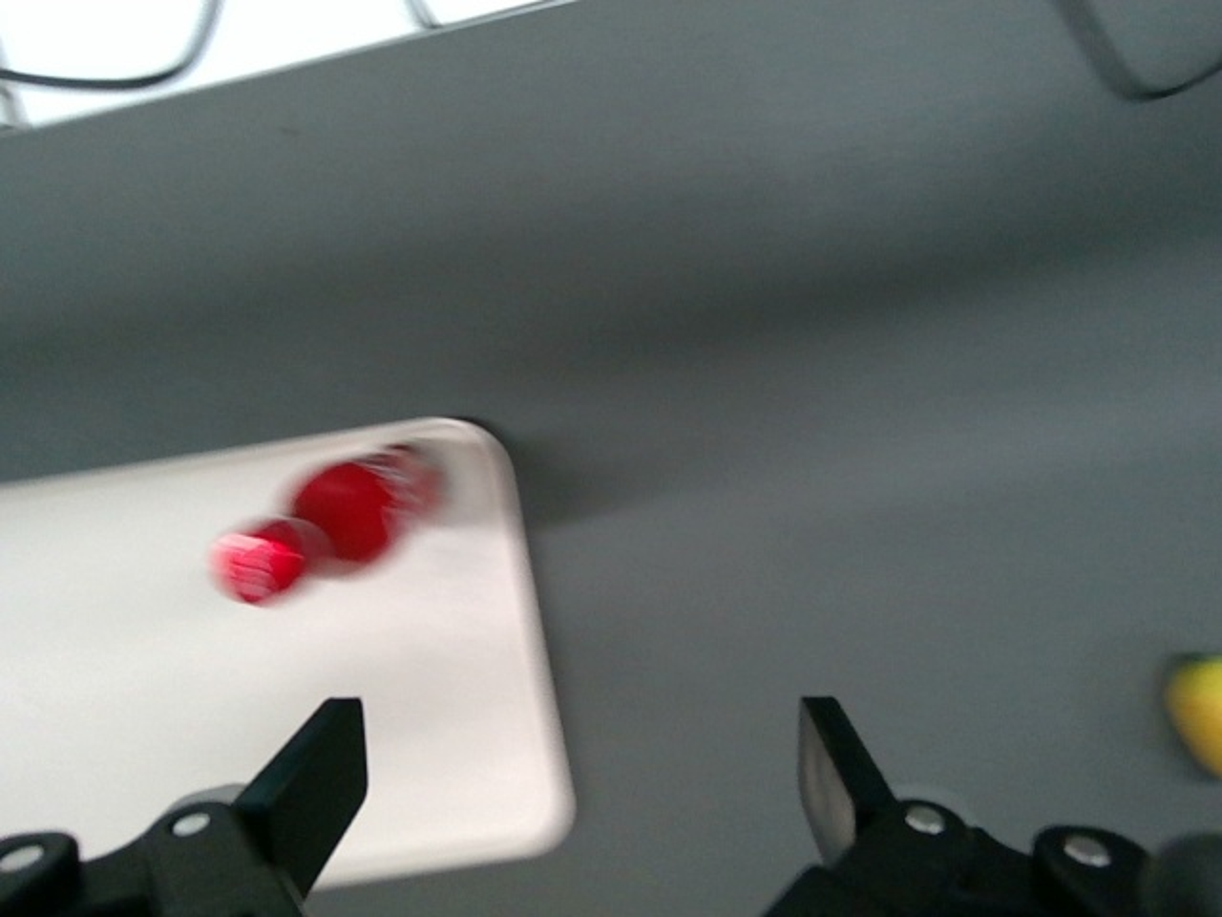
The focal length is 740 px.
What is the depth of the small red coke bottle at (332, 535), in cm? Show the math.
Actual size: about 4.1 cm
Opposite edges: (306, 481), (349, 569)
Size in the image = sqrt((349 - 306)^2 + (569 - 481)^2) = 98 px
Depth = focal length * actual size / size in the image = 740 * 4.1 / 98 = 31.0 cm
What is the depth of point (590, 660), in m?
0.435
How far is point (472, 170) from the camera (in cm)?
40.0
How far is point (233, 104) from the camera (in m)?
0.393
